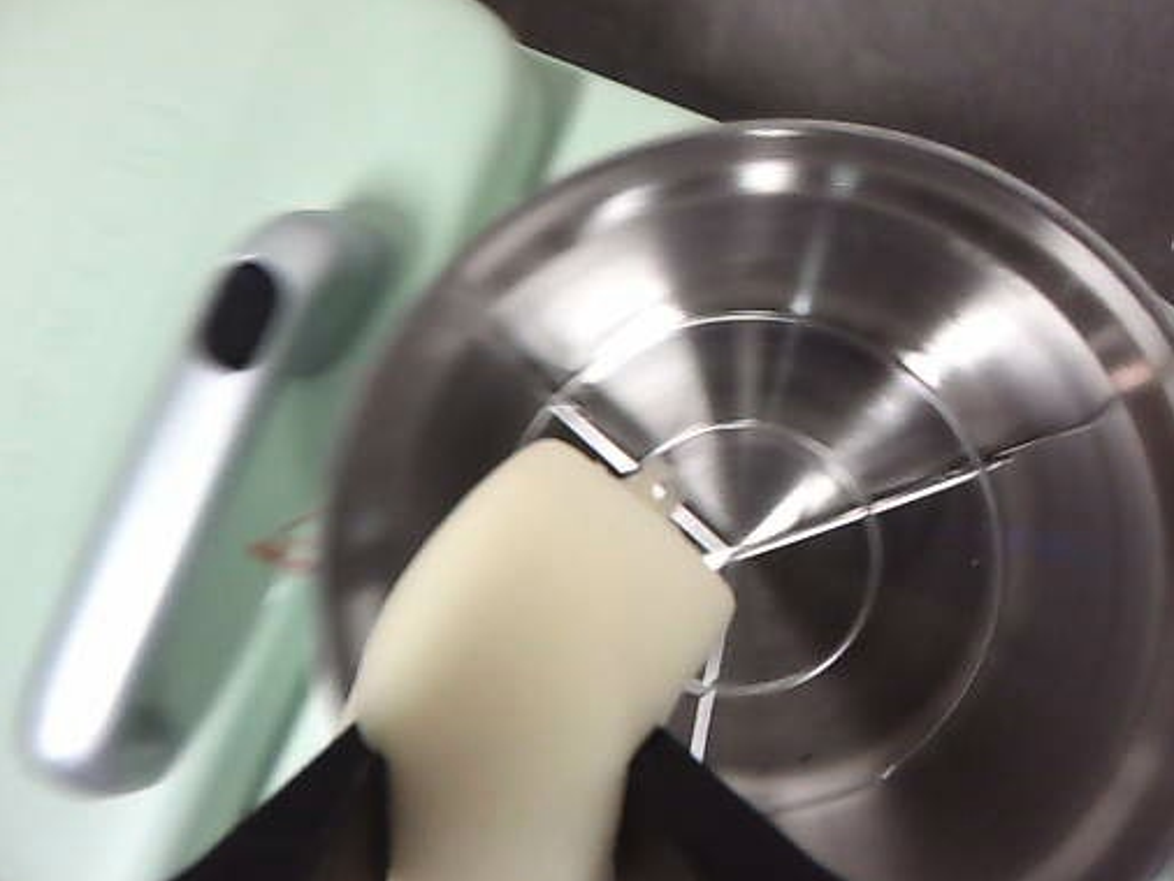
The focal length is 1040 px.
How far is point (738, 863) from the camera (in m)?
0.085
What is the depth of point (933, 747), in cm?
20.4
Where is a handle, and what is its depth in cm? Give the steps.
Pixel: (114, 708)
Edges: (79, 787), (331, 214)
Size in pixels = sqrt((331 - 79)**2 + (787 - 214)**2) = 626 px
Actual size ~ 13.9 cm
Distance from the camera = focal length * actual size / size in pixels = 1040 * 13.9 / 626 = 23.1 cm
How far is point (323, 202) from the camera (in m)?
0.245
